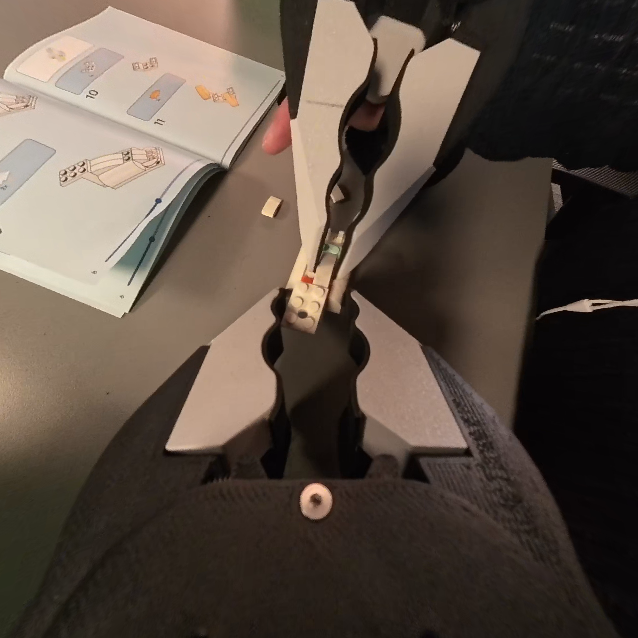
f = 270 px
Input: am i right that the open instruction booklet seen at (103,155) is further from camera than the small white lego assembly seen at (305,305)
True or false?
Output: true
Input: distance from camera to the table seen at (69,362), in centimeters?
Output: 13.6
Input: What depth does the camera see the point at (519,108) at, in centimeters?
Output: 19.9
Input: What is the depth value of the point at (107,369), in centimeters?
Output: 13.8
Input: Compare the depth of the point at (204,59) and the point at (575,66); which is closer to the camera?
Output: point at (575,66)
Input: Check which of the point at (200,404) and the point at (88,304) is farther from the camera.
Output: point at (88,304)
Input: Estimate how far from the lens the point at (403,348) is. Report lengths in centimeters.
Output: 9.3
